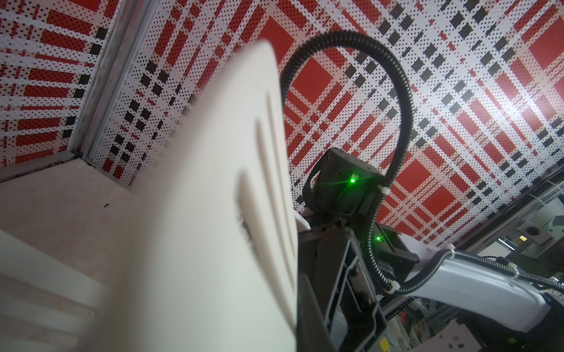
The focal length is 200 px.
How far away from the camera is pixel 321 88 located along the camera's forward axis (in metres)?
0.47

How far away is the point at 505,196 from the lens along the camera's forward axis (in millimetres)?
560

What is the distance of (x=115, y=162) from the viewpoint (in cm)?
53.9

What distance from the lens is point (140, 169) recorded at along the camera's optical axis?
0.54 m

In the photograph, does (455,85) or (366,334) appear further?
(455,85)

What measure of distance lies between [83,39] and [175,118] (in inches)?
7.63

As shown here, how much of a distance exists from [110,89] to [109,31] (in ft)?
0.38

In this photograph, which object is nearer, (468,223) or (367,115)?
(367,115)

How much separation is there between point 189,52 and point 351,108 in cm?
39.2

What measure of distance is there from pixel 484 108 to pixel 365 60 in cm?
31.5

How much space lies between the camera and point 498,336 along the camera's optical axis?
27.2 cm

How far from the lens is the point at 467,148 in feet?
1.68

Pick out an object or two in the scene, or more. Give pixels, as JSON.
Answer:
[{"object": "blurred blade", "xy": [213, 213]}]

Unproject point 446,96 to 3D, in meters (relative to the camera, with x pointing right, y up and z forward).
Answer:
(0.378, 0.171, 0.470)

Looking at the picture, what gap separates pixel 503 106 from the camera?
0.47 m

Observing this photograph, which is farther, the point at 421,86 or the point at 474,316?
the point at 421,86

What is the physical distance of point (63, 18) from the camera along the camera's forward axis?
328mm

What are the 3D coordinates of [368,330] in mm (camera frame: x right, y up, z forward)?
(51, -91, 123)
